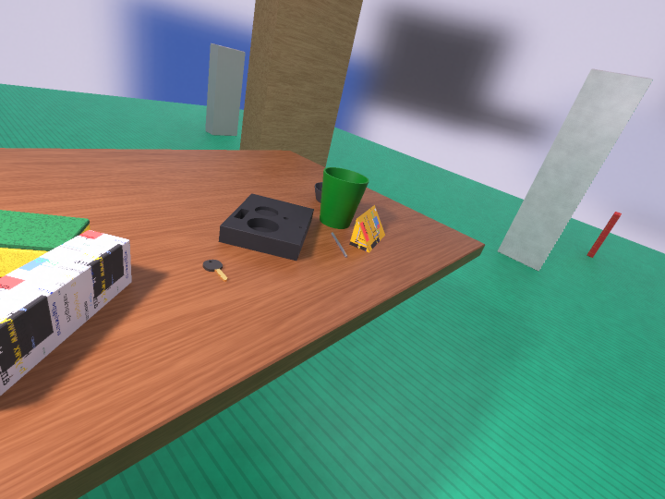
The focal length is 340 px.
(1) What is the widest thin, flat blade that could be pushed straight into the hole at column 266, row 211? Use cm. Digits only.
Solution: 3.8
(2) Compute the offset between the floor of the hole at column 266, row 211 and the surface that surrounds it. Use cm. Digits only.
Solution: 0.6
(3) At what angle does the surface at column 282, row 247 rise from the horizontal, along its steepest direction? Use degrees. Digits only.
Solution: 90
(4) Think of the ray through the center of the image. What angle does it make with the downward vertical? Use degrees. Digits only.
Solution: 63
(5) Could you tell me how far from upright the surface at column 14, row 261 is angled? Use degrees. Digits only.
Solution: 0
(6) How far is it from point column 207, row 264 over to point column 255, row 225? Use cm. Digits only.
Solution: 12.3
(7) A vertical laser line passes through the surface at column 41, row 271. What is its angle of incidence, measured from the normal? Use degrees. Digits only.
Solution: 0
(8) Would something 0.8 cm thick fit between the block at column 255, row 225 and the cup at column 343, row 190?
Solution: Yes.
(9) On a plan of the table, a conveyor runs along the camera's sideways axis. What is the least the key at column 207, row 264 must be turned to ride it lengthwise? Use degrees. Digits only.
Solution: 49
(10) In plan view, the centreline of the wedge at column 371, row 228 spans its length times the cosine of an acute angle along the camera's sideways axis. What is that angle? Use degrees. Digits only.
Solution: 65
